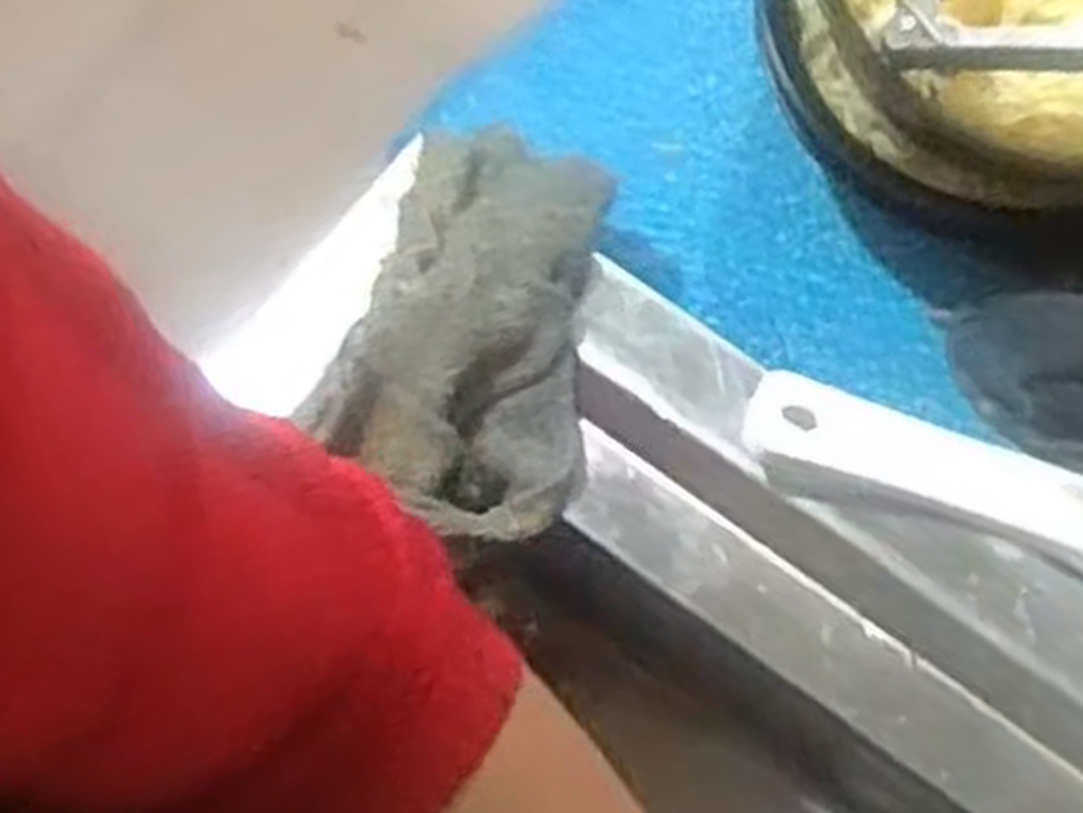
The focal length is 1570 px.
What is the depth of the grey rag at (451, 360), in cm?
48.5
